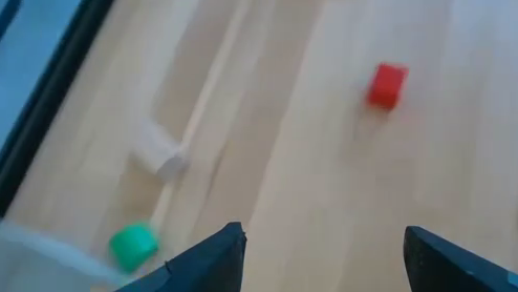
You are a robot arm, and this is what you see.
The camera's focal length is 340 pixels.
(1) Pulling the green block at (x=134, y=242) toward the side edge of the photo it's farthest from: right or left?
Solution: Right
(2) If this photo were mirrored left to right, would the red block at (x=390, y=74) end up on the right half?
Solution: No
(3) Would a leftward swipe starting at the green block at (x=134, y=242), as seen by the camera, head toward the red block at (x=390, y=74)?
Solution: No
